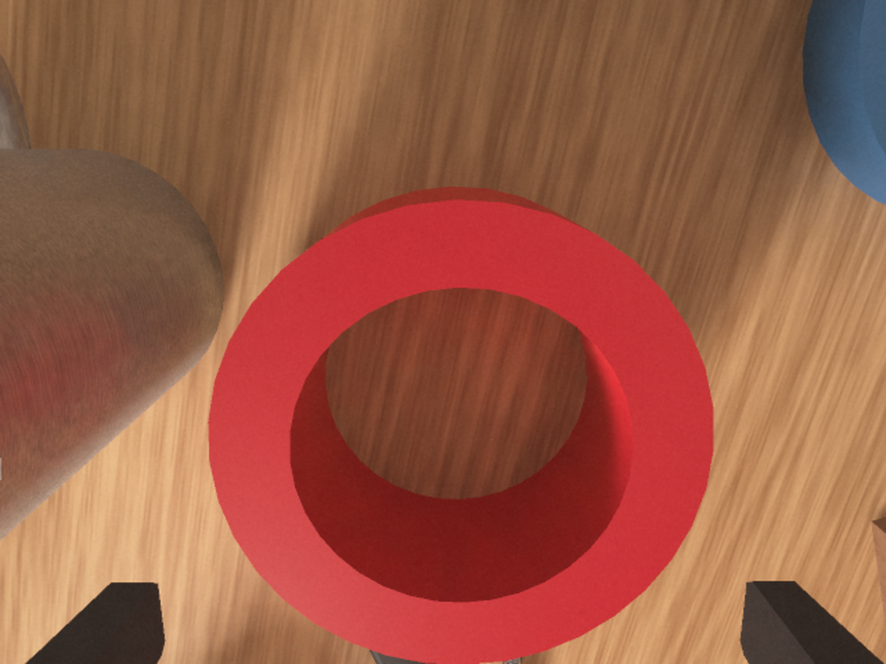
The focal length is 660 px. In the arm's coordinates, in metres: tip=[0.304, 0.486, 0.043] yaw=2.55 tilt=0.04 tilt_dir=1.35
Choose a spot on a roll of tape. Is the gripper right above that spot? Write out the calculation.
Roll of tape: at (489, 547)
Where the gripper would land: (445, 401)
Gap right in the image ≈ 0.011 m
Gap up in the image ≈ -0.031 m
Image right, in the arm's axes = (cos(yaw), sin(yaw)) = (cos(2.55), sin(2.55)) = (-0.830, 0.558)
Image up, in the arm's axes = (-sin(yaw), cos(yaw)) = (-0.558, -0.830)
Move = gap right × image right + gap up × image up = 0.011 × (-0.830, 0.558) + (-0.031) × (-0.558, -0.830) = (0.008, 0.032) m
Goal = tip + move = (0.304, 0.486) + (0.008, 0.032) = (0.312, 0.518) m
Length of the move = √(0.008² + 0.032²) = 0.033 m
Lined up (within 0.02 m)? 0.033 ≥ 0.02, so no
